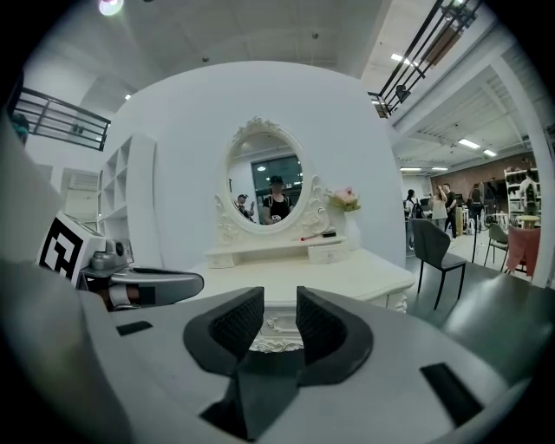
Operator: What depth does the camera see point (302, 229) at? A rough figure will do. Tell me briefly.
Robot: 70 cm from the camera.
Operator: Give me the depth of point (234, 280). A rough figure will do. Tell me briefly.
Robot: Point (234, 280) sits about 48 cm away.
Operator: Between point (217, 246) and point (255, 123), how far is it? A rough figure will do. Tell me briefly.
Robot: They're about 78 cm apart.
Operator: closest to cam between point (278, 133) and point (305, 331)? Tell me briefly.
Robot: Point (305, 331).
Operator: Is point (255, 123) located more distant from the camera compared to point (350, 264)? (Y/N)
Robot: Y
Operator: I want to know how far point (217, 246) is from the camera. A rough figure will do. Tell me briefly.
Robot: Close to 76 cm.
